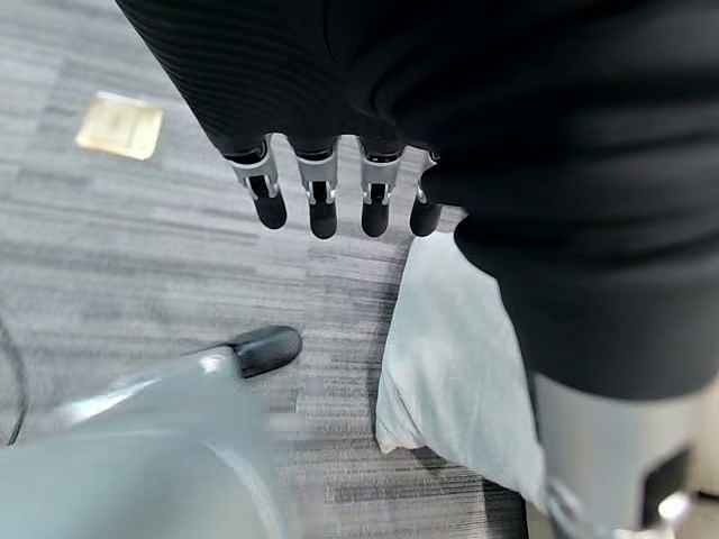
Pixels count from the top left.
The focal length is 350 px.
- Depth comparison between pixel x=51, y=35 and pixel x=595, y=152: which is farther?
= pixel x=51, y=35
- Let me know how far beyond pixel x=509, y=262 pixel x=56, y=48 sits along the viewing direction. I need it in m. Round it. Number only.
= 0.55
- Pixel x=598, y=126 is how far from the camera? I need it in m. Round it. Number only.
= 0.04
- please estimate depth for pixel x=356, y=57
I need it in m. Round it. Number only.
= 0.06
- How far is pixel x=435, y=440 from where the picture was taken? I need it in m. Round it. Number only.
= 0.51
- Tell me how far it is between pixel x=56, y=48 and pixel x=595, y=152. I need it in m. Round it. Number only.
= 0.91
